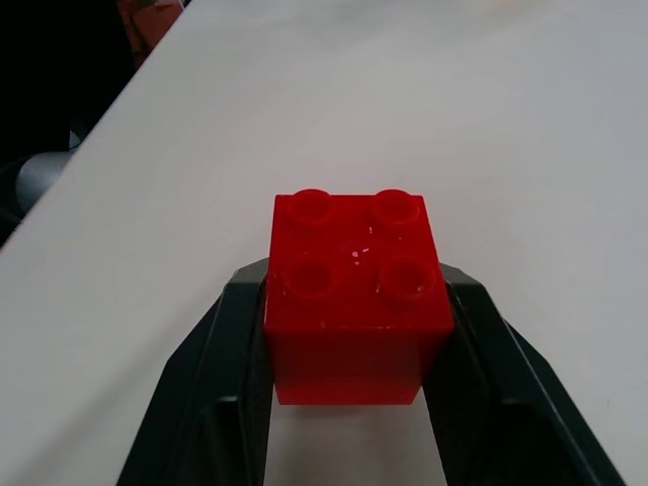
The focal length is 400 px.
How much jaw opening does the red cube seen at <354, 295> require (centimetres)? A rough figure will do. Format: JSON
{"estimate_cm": 3}
